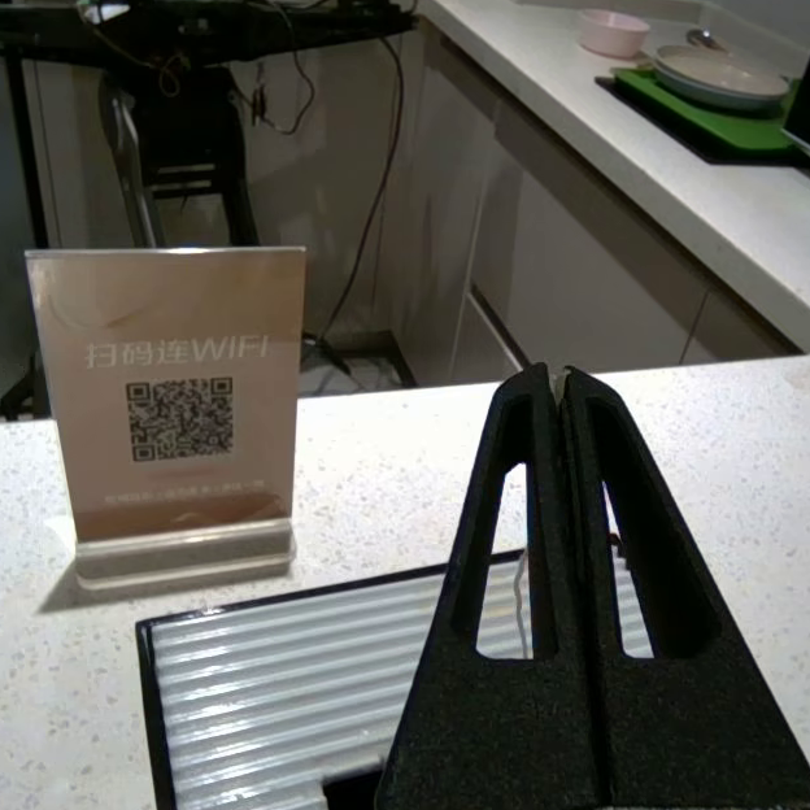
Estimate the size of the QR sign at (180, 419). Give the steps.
Actual size ≈ 4.3 cm
Opposite edges: (130, 422), (232, 416)
Size in pixels = √((232 - 130)² + (422 - 416)²) = 102 px
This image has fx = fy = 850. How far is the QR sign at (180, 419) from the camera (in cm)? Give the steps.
Depth = focal length × actual size / size in pixels = 850 × 4.3 / 102 = 35.8 cm
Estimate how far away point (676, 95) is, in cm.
113.3
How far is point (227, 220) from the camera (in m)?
1.342
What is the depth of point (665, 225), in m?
0.934
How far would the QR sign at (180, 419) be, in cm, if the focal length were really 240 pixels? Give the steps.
Depth = focal length × actual size / size in pixels = 240 × 4.3 / 102 = 10.1 cm
